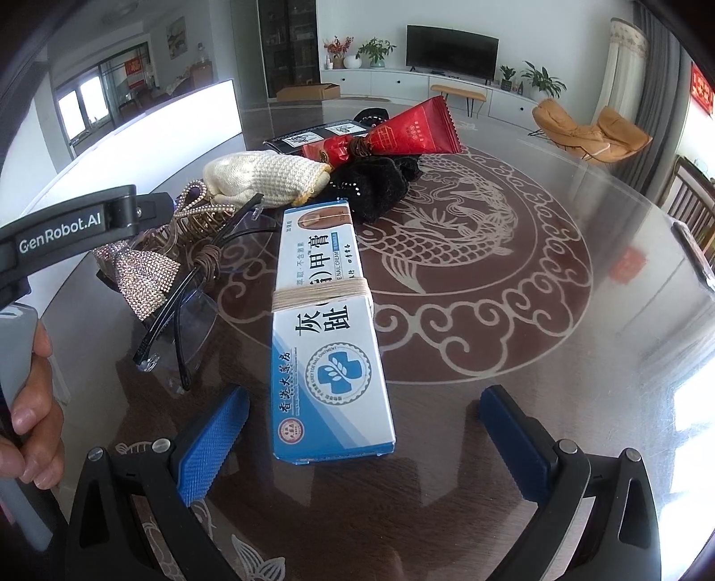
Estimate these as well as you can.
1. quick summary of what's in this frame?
A gripper's two blue-padded jaws are open around a white-and-blue box with a band around it on a shiny dark table, with glasses, a sparkly bow, a red tube and other small items behind it and a living room in the background.
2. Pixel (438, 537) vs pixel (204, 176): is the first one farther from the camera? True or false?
false
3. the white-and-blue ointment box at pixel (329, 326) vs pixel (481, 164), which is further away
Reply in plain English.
When the white-and-blue ointment box at pixel (329, 326) and pixel (481, 164) are compared by camera distance, the farther is pixel (481, 164).
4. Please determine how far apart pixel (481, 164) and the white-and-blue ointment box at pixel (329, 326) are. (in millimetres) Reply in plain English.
The vector from pixel (481, 164) to the white-and-blue ointment box at pixel (329, 326) has a length of 273 mm.
